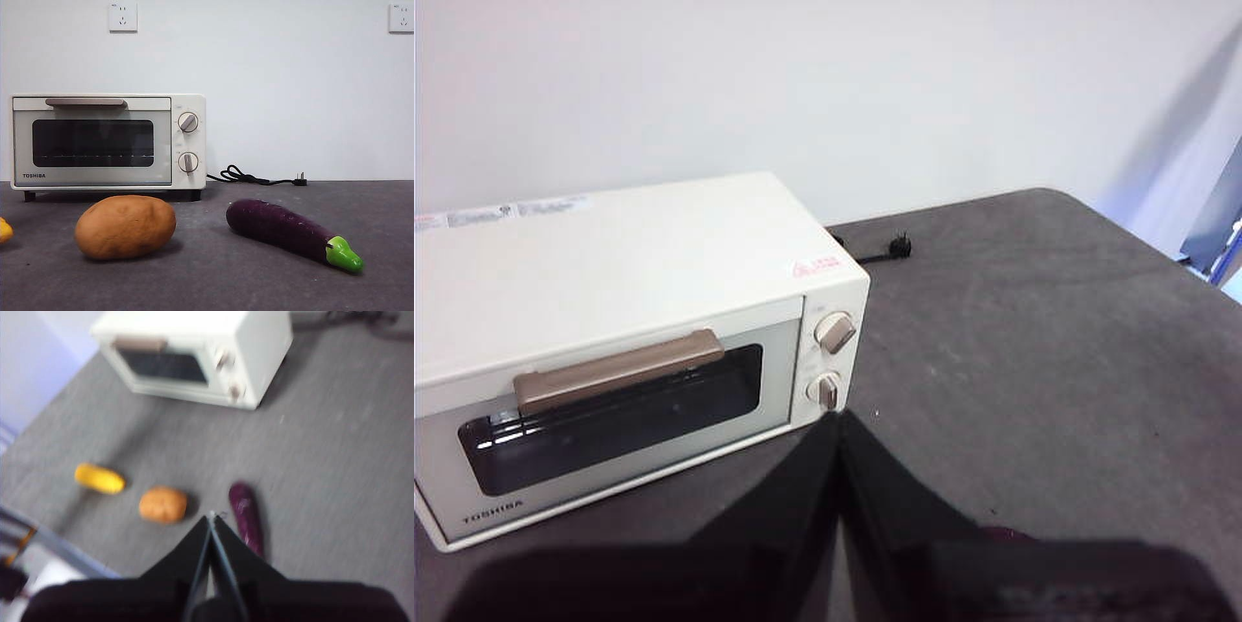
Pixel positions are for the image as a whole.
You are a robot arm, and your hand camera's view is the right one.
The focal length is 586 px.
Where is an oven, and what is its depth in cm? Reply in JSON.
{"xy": [634, 337], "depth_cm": 41.1}
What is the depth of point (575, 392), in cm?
38.2
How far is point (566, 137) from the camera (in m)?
0.68
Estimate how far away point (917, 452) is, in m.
0.62
